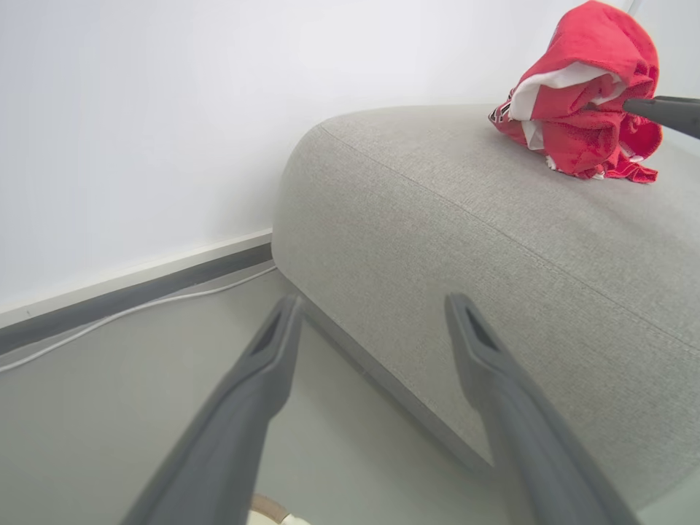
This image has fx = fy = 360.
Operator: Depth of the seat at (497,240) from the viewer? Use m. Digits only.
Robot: 0.318
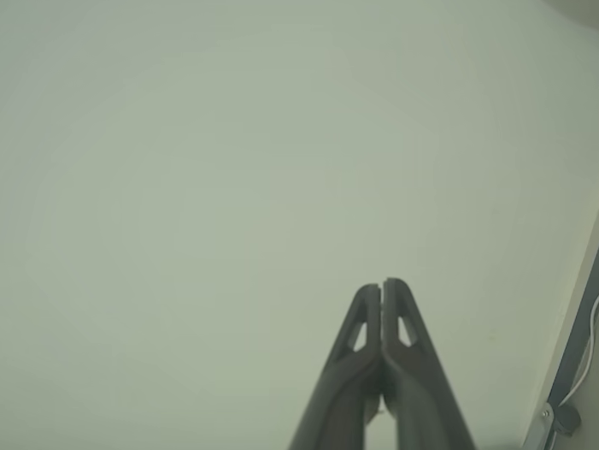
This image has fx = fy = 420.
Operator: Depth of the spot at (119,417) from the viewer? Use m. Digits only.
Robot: 0.924
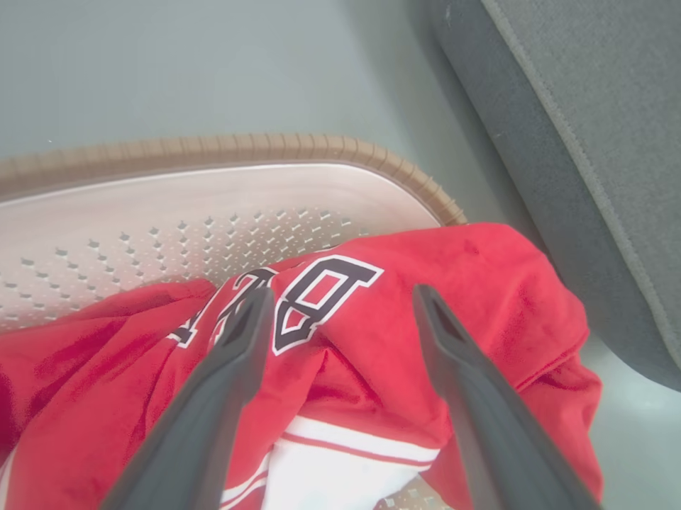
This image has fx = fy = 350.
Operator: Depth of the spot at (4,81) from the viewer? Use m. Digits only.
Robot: 0.276
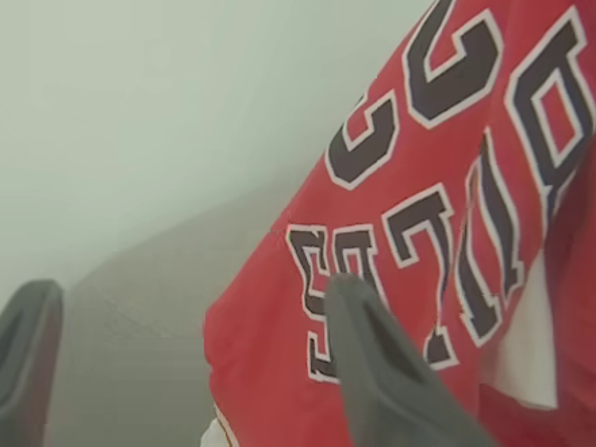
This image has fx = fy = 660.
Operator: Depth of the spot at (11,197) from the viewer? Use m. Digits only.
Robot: 0.652
